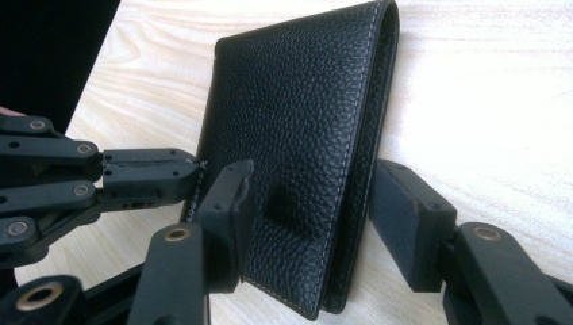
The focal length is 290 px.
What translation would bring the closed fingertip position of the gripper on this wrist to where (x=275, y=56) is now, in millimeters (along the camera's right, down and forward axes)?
(-14, -55, 23)

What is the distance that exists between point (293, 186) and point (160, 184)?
0.218 ft

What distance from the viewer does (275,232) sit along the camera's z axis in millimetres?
118

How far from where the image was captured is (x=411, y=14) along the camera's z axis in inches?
4.76

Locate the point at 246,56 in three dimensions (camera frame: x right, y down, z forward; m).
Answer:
(-0.019, -0.052, 0.145)

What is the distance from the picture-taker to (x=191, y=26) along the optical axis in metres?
0.212

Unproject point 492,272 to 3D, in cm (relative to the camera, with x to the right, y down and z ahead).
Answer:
(3.8, 2.0, 5.4)

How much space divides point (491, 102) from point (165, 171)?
137 millimetres

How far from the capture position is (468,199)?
0.311ft

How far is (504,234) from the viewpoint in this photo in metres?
0.064

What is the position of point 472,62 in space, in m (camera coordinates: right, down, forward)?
(0.066, -0.035, 0.104)

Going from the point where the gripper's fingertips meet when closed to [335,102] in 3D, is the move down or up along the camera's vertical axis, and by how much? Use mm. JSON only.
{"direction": "up", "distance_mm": 30}

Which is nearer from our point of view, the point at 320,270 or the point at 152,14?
the point at 320,270

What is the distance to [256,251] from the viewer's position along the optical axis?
10.7 centimetres

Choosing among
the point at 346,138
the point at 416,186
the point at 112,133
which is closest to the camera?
the point at 416,186

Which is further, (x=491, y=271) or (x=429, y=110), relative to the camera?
(x=429, y=110)

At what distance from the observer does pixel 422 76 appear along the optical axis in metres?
0.112

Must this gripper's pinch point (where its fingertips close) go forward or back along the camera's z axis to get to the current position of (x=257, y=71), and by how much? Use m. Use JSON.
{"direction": "forward", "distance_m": 0.029}

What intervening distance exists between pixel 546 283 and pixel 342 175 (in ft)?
0.179

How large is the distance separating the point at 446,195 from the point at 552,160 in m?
0.030

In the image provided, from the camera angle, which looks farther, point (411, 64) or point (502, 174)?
point (411, 64)

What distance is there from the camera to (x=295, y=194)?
4.54 inches

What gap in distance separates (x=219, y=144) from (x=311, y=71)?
2.24 inches

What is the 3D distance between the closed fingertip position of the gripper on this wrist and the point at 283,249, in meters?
0.029

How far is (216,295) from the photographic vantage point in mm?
141

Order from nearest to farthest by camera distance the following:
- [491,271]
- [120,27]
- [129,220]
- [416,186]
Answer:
[491,271] < [416,186] < [129,220] < [120,27]

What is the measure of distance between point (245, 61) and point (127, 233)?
0.138m
